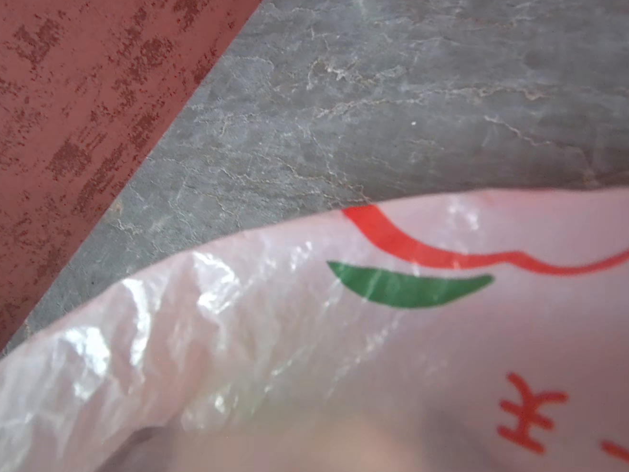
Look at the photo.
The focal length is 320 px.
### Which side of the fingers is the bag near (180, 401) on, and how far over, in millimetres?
50 millimetres left

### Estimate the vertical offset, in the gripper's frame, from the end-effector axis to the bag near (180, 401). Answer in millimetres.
40 millimetres down

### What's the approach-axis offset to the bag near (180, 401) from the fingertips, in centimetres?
~4.0 centimetres

